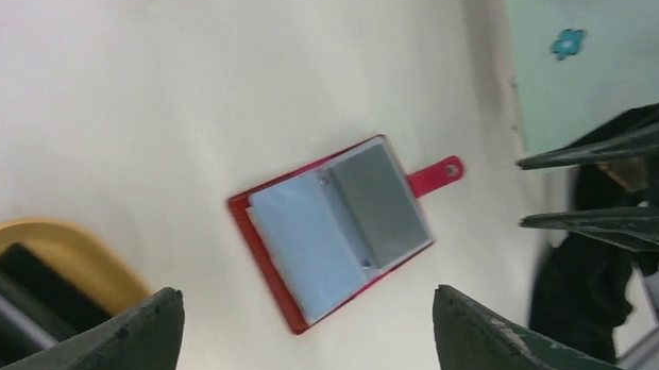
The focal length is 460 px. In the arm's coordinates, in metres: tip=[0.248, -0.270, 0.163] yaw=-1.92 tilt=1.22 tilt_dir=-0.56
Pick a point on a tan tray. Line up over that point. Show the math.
Tan tray: at (58, 241)
Spot straight below the gripper: (183, 334)
Offset right in the picture ≈ -0.073 m
Offset up in the picture ≈ 0.044 m
Picture right, in the arm's axes = (cos(yaw), sin(yaw)) = (cos(-1.92), sin(-1.92)) = (-0.342, -0.940)
Picture up, in the arm's axes = (-sin(yaw), cos(yaw)) = (0.940, -0.342)
Move = offset right · picture right + offset up · picture up = -0.073 · (-0.342, -0.940) + 0.044 · (0.940, -0.342) = (0.066, 0.054) m
Target = tip + move = (0.248, -0.270) + (0.066, 0.054) = (0.314, -0.216) m
Distance to move = √(0.066² + 0.054²) = 0.085 m
Already lined up (within 0.02 m)? 0.085 ≥ 0.02, so no
